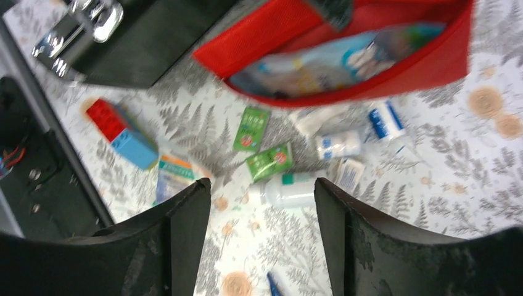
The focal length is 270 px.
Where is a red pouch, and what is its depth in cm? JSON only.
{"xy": [284, 28], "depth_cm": 17.6}
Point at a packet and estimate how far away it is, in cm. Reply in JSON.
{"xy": [255, 117], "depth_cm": 37.0}
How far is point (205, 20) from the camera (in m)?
0.343
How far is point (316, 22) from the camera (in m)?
0.175
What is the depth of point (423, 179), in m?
0.345
